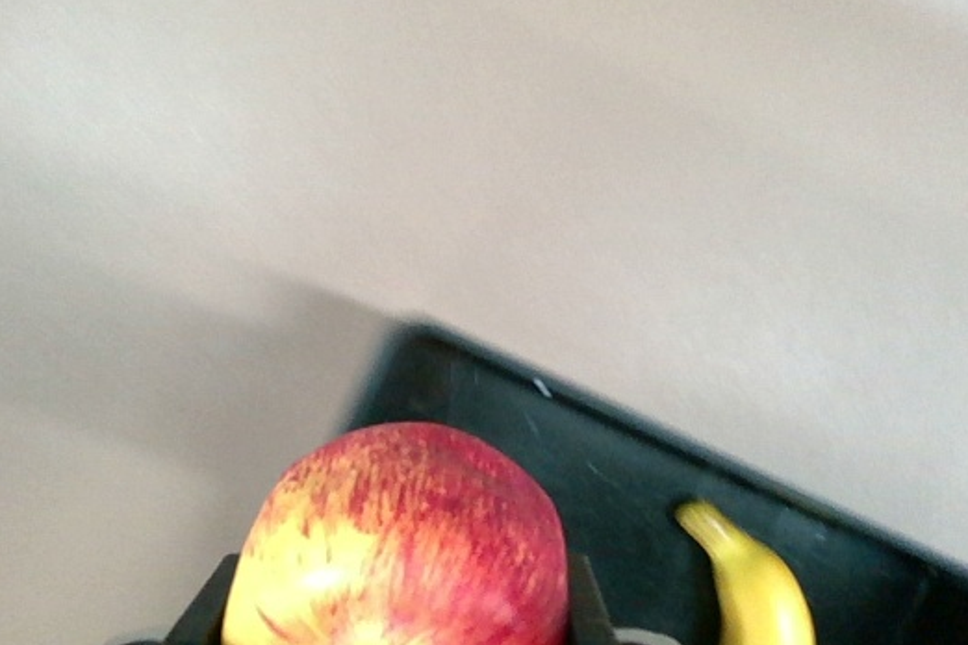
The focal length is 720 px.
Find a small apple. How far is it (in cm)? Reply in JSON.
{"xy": [399, 605], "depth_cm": 11.4}
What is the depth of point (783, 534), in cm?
36.1
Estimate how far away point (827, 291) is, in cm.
35.3
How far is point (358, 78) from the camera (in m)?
0.33
